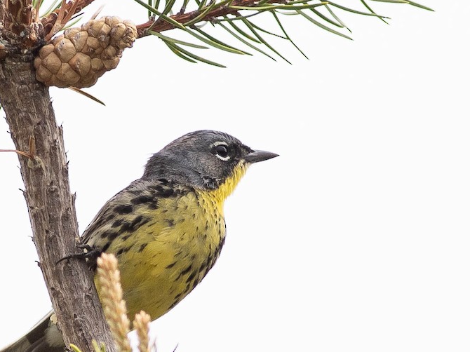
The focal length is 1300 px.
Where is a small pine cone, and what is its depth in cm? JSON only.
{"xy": [83, 52], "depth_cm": 44.3}
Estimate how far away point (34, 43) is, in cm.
44.6
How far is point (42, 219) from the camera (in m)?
0.463
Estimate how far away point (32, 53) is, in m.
0.448
